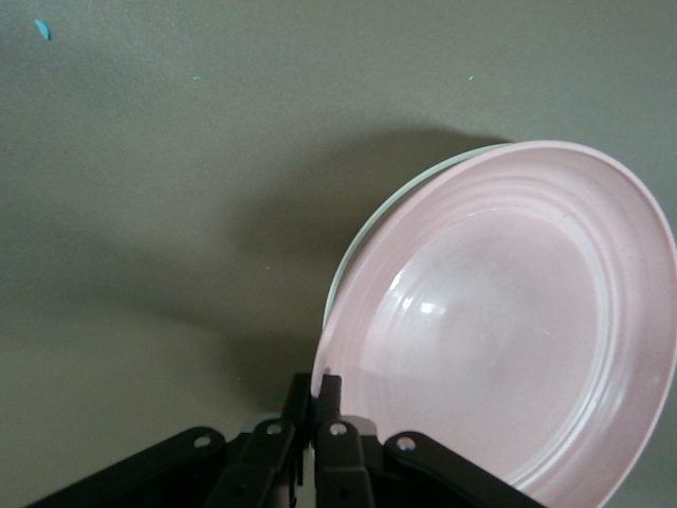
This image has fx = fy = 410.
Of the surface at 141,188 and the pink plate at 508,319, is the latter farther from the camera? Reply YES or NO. YES
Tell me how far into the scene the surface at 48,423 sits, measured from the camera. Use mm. 217 millimeters
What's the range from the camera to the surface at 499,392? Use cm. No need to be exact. 23 centimeters
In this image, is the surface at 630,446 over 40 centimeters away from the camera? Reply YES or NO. NO
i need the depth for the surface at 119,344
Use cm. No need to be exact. 21 centimeters
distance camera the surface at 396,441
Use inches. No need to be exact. 4 inches
